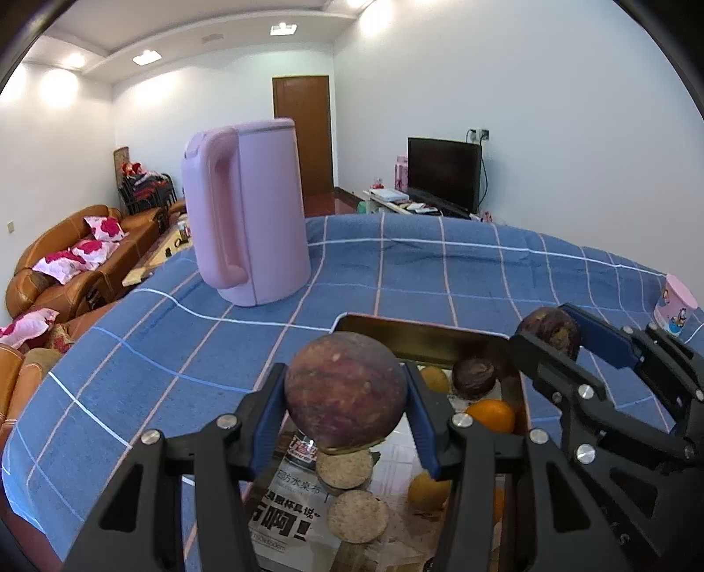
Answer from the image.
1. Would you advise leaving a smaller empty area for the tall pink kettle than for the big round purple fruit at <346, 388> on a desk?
no
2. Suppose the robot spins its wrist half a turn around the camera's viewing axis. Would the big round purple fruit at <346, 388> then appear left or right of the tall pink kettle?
left
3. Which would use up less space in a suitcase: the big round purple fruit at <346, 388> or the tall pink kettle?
the big round purple fruit
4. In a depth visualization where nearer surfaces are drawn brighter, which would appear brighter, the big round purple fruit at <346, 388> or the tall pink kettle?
the big round purple fruit
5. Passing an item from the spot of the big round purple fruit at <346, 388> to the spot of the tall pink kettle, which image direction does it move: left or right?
left
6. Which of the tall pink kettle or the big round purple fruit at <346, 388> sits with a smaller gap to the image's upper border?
the tall pink kettle
